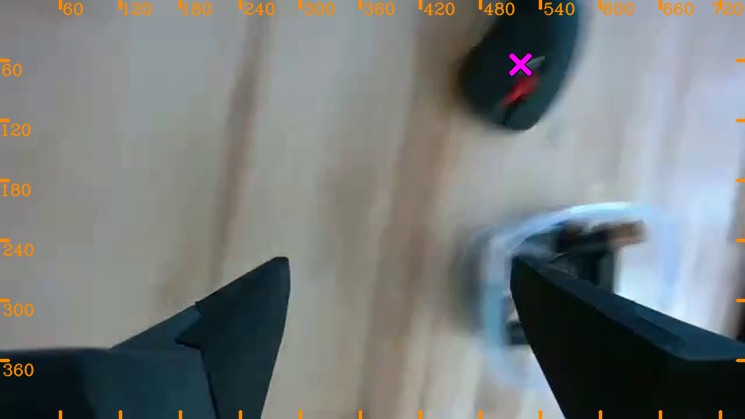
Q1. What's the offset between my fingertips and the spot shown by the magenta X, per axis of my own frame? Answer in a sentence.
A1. Expressed in the hand's own frame, the displacement to the spot shown by the magenta X is 0.069 m right, 0.058 m up and 0.121 m forward.

